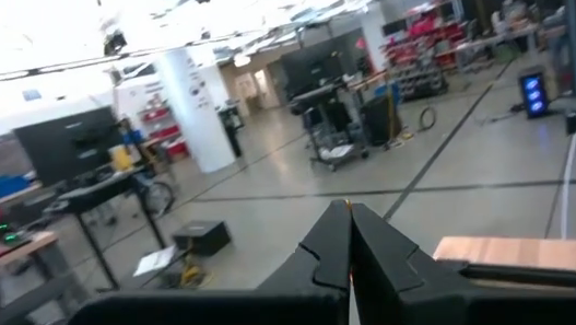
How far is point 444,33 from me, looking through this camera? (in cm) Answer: Depth: 523.0 cm.
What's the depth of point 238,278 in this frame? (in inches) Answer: That's 105.9 in.
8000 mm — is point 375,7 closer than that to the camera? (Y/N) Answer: Y
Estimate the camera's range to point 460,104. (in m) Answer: It's roughly 4.819 m from the lens.
